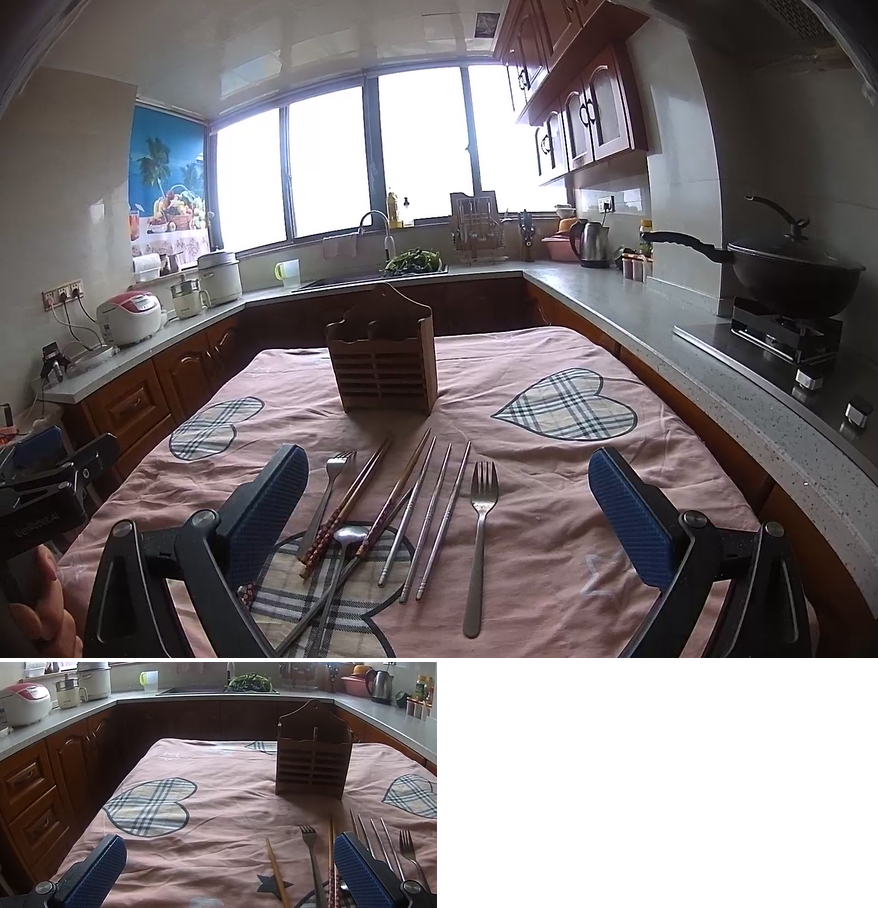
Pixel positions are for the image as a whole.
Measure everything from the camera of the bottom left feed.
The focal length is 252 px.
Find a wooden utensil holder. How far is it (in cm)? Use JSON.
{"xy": [314, 759], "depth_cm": 45.7}
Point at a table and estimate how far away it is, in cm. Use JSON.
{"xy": [200, 820], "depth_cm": 40.6}
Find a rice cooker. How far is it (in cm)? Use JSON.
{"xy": [22, 702], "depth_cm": 88.2}
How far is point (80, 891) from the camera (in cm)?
6.7
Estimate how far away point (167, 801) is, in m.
0.467
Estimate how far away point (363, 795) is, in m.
0.480
